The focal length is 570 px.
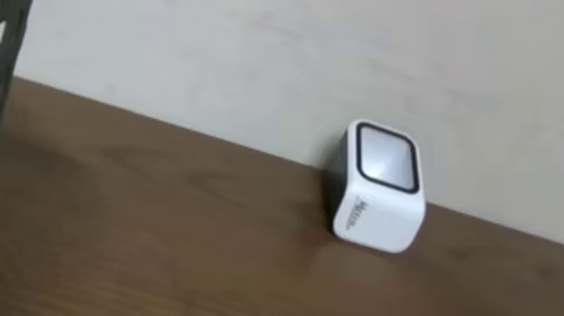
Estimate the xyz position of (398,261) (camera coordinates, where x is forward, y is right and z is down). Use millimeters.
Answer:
(581, 119, 106)

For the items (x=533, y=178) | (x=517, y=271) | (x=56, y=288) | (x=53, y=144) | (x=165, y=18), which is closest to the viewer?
(x=56, y=288)

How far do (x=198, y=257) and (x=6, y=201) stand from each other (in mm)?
158

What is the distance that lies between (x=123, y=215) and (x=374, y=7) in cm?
33.9

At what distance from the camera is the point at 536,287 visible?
2.119 feet

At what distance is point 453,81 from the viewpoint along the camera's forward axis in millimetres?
663

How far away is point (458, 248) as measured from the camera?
0.652 m

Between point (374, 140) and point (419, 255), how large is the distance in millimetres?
132

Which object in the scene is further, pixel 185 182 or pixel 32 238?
pixel 185 182

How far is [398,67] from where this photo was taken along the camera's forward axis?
0.648 m

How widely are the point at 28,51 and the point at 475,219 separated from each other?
0.569 meters

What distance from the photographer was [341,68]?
642 mm

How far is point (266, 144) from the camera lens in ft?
2.222

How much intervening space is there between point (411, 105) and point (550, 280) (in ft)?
0.868

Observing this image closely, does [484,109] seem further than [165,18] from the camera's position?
Yes

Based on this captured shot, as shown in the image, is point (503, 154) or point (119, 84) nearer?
point (119, 84)

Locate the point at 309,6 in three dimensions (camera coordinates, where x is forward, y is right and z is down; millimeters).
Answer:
(605, 28, -157)

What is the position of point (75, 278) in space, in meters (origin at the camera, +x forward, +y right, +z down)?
(0.394, -0.148, 0.086)

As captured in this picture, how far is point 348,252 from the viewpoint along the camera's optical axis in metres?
0.558

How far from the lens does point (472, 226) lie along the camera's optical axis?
2.347 ft

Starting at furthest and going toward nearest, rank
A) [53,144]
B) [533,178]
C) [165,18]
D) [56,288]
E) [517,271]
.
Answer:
[533,178] → [517,271] → [165,18] → [53,144] → [56,288]

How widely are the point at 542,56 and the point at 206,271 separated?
1.499ft

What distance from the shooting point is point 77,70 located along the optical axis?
0.612 m
